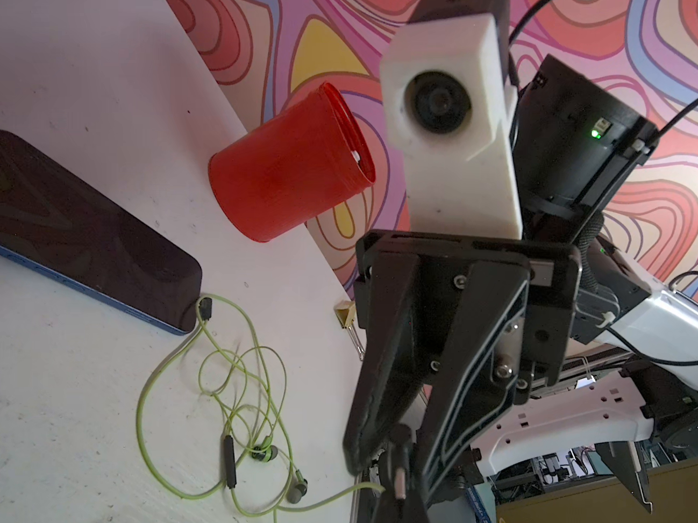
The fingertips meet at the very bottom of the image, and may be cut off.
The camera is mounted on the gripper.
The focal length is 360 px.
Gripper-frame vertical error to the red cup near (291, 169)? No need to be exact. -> Estimate: 4 cm up.
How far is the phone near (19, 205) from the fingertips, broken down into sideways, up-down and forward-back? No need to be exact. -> The phone near (19, 205) is 22 cm left, 4 cm up and 15 cm forward.
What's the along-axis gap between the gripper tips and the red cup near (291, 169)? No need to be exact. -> 33 cm.
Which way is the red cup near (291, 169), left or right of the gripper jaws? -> The answer is left.
